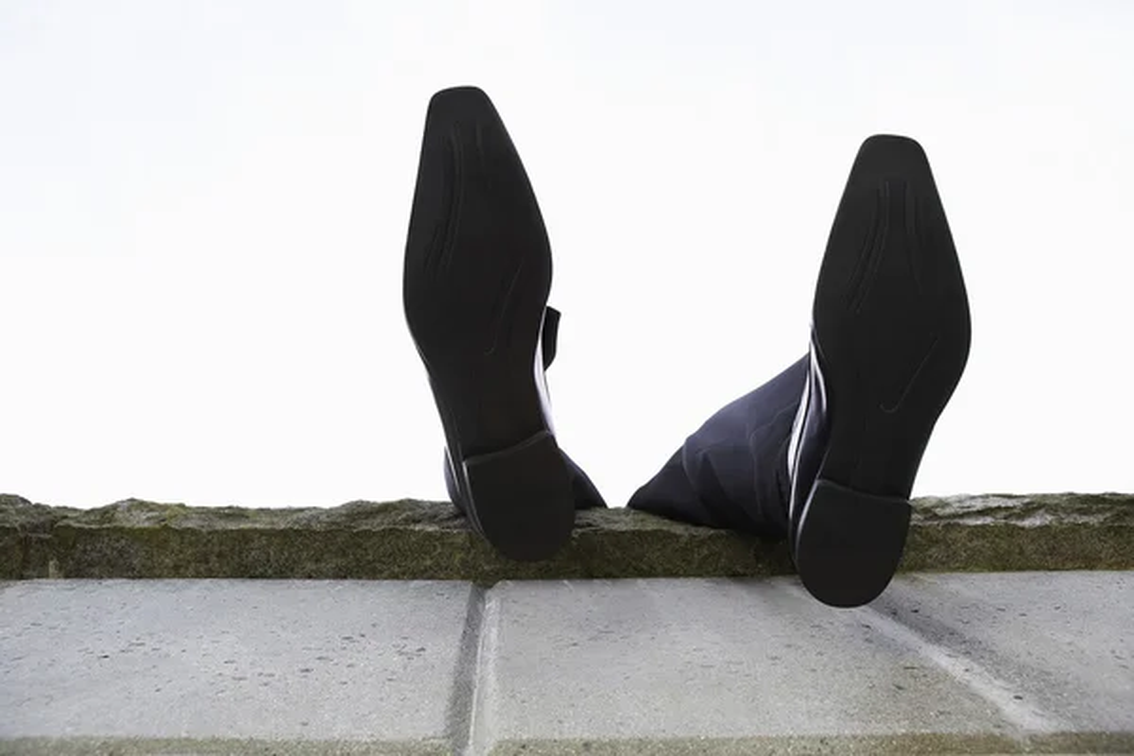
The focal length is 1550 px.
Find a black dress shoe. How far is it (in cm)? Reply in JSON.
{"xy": [876, 371], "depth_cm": 96.0}
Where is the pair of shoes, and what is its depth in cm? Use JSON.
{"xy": [845, 388], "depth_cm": 96.5}
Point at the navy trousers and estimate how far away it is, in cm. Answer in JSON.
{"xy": [734, 463], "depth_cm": 115.2}
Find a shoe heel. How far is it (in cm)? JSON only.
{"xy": [849, 543], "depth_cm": 97.8}
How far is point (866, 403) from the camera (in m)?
0.964
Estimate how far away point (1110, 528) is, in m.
1.199
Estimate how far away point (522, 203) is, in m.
0.980
